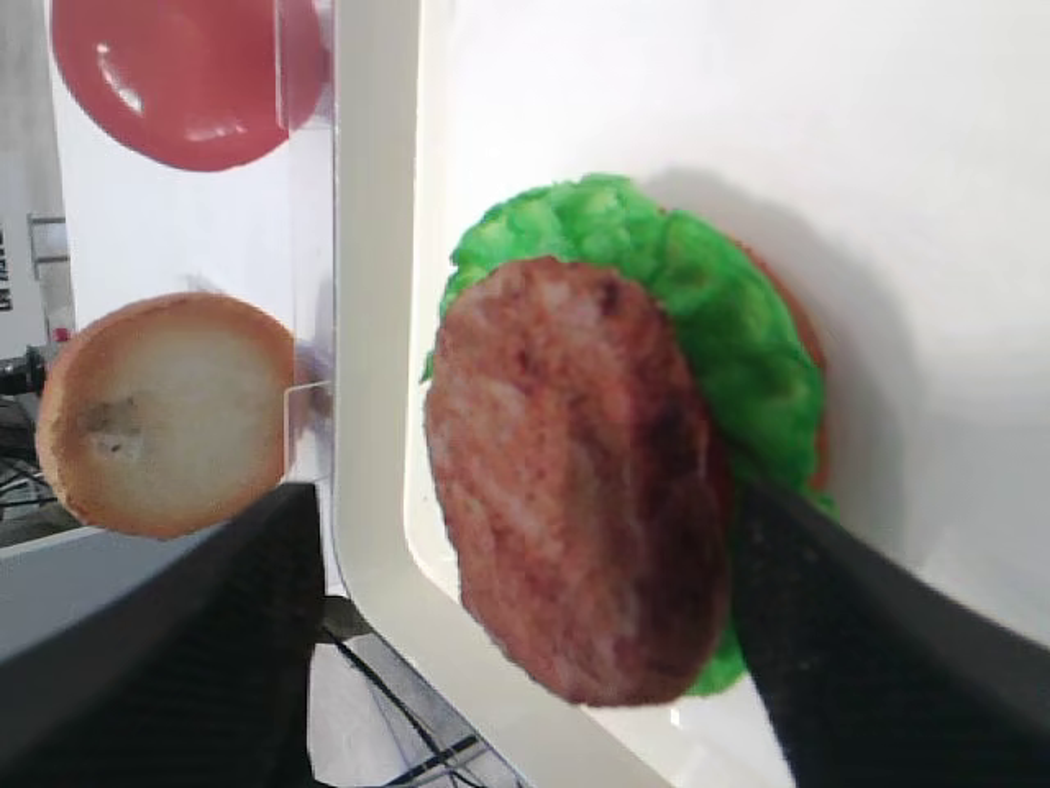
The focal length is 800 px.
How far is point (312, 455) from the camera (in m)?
0.312
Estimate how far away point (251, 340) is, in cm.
30.9
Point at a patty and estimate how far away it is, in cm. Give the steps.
Location: (566, 419)
Opposite edges: (545, 259), (603, 705)
Size in pixels = √((603 − 545)² + (705 − 259)²) = 450 px
Physical size ≈ 7.8 cm
Distance from the camera = focal length × physical size ÷ size in pixels = 800 × 7.8 ÷ 450 = 13.9 cm
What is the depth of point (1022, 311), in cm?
13.3
